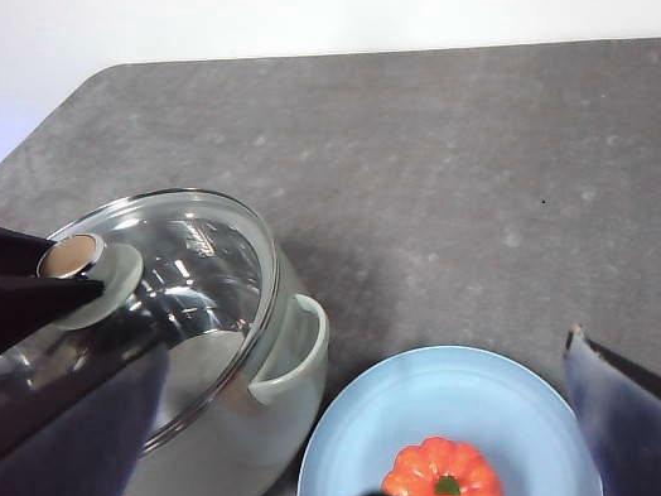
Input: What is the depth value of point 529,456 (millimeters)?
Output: about 387 millimeters
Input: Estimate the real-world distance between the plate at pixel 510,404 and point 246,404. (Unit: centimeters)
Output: about 19.2 centimeters
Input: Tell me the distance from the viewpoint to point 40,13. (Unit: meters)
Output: about 0.976 meters
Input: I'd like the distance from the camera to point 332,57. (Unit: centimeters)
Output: about 83.3 centimeters
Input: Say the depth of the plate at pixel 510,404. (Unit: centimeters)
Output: about 41.1 centimeters
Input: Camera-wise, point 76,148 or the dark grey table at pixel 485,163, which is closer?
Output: the dark grey table at pixel 485,163
